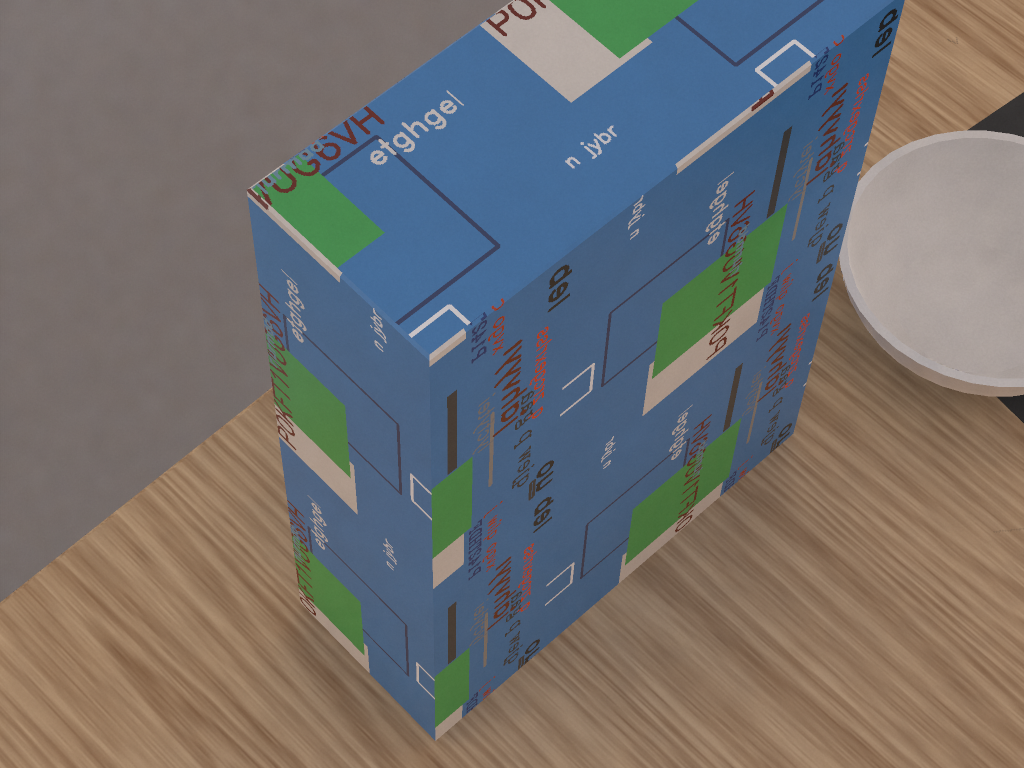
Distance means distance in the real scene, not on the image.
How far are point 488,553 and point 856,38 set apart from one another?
6.38 inches

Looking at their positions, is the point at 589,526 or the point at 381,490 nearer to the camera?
the point at 381,490

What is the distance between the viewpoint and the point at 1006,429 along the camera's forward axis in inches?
28.77

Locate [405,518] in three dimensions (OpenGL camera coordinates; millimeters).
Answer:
(-26, -33, -567)

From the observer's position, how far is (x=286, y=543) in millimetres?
704

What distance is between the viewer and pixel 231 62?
1.182m

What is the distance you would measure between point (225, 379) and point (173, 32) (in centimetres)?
32.7

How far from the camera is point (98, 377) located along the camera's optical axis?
1291mm

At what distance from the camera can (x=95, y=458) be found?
1.350 m

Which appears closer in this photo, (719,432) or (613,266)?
(613,266)

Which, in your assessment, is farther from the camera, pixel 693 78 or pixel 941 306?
pixel 941 306

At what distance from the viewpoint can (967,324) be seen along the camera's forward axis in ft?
2.446

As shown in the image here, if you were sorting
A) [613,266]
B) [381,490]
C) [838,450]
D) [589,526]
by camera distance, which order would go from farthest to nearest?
[838,450], [589,526], [381,490], [613,266]

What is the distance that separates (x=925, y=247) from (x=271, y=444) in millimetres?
224

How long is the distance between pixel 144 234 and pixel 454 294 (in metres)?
0.757

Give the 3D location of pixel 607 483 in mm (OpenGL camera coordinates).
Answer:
(26, -27, -628)

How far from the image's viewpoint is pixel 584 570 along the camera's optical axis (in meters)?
0.665

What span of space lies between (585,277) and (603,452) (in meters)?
0.098

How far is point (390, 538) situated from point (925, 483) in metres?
0.209

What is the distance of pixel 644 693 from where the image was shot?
2.236ft

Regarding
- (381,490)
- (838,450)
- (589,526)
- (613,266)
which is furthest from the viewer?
(838,450)

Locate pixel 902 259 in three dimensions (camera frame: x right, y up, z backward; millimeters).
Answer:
(128, 41, -756)

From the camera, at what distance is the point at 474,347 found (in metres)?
0.502
